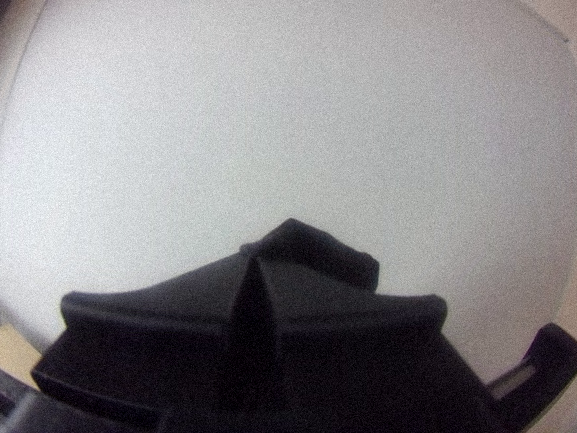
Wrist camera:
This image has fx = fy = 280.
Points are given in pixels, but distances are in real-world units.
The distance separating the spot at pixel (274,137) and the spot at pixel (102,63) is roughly 49 cm.
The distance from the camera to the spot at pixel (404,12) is 43 cm.
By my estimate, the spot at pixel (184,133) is 48 cm from the camera.
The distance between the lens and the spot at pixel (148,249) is 50 cm.
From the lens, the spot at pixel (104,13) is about 47 cm away.
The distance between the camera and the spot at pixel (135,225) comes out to 50 cm.
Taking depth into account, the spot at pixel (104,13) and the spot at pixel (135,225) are 60 cm apart.
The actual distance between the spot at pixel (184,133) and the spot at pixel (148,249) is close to 25 cm.
